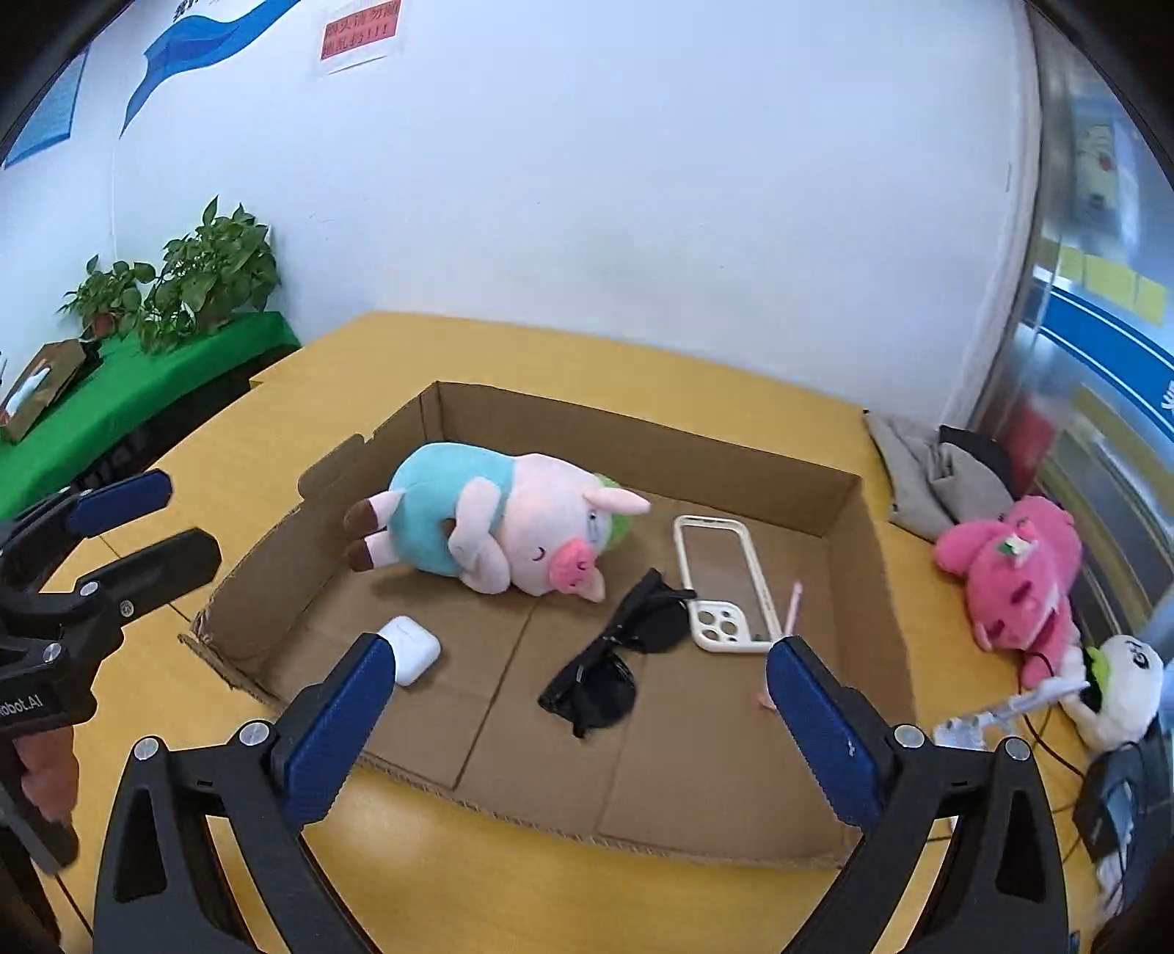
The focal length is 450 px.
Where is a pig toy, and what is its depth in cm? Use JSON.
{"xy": [486, 518], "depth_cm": 29.8}
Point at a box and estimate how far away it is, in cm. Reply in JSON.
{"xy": [703, 773], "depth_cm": 25.3}
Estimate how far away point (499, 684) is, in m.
0.293
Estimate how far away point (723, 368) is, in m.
0.809
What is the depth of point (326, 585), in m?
0.334
